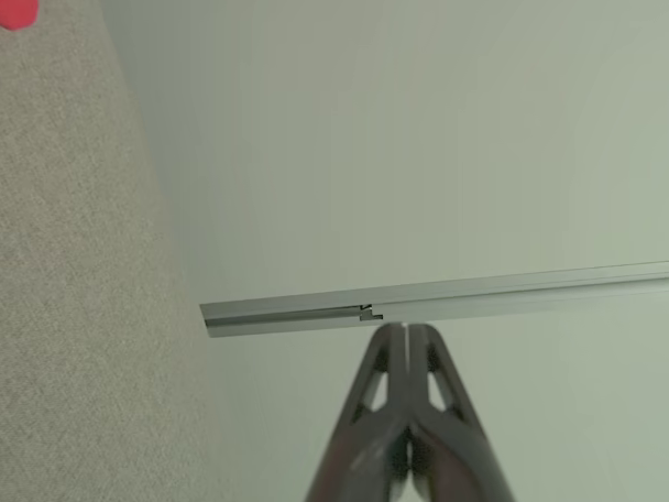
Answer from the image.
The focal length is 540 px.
So how far away from us is the spot at (x=109, y=335) in this picture in centimeters?
30.1
How far away does the spot at (x=189, y=410) sit from the point where this was shot in centimeters?
39.7
Does the camera see the spot at (x=95, y=126) from a shorter distance than the spot at (x=94, y=426)?
no
What's the distance between the spot at (x=381, y=108) and the spot at (x=95, y=126) in centimeters?
32.1
